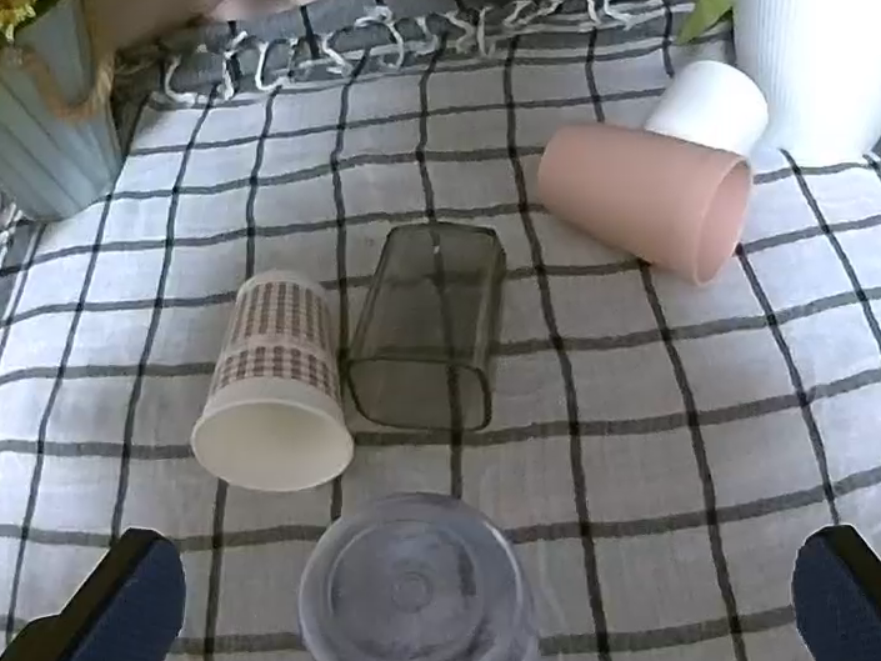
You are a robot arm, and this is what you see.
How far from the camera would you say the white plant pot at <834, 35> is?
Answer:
~15.5 inches
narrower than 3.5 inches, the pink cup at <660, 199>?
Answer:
Yes
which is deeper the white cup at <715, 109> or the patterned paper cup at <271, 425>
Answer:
The white cup
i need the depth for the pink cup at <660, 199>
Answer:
~15.1 inches
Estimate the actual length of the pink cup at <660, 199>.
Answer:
~4.7 inches
